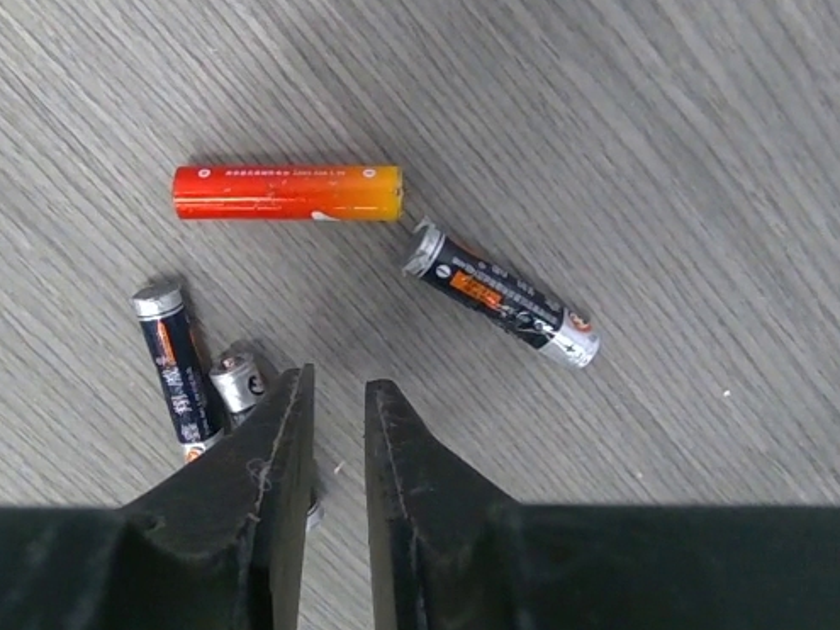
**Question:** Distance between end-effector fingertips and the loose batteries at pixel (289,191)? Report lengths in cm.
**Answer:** about 4.2 cm

